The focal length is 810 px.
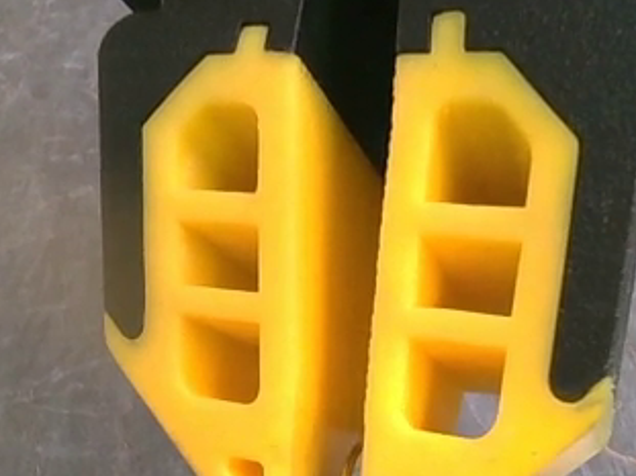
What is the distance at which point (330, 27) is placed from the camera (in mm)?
100

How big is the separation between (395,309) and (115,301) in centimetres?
3.6

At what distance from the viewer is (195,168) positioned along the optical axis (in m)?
0.099

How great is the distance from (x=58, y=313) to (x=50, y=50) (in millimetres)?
197

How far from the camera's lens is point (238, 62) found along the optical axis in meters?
0.093

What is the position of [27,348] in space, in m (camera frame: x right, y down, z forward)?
(-0.120, 0.046, 0.333)

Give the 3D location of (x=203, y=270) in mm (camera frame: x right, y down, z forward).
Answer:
(-14, 4, 99)

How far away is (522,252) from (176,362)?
43mm

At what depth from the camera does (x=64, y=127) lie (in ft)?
1.408

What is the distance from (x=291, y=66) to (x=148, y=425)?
9.44 inches

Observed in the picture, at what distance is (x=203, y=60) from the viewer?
0.095 m

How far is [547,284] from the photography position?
3.14 inches

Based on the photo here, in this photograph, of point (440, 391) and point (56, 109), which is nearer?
point (440, 391)

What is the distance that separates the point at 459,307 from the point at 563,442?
2.3 centimetres

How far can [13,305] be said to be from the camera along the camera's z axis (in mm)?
349

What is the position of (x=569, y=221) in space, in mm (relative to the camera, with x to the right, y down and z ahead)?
(25, -2, 79)

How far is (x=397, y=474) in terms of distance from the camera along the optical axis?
0.282 ft

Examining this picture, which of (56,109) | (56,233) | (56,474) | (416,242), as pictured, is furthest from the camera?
(56,109)

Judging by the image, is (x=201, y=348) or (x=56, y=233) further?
(x=56, y=233)

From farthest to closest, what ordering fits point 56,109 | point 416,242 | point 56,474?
point 56,109 → point 56,474 → point 416,242

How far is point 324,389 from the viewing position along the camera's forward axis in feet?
0.328

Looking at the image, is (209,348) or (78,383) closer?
(209,348)

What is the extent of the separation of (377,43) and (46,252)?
0.938 ft
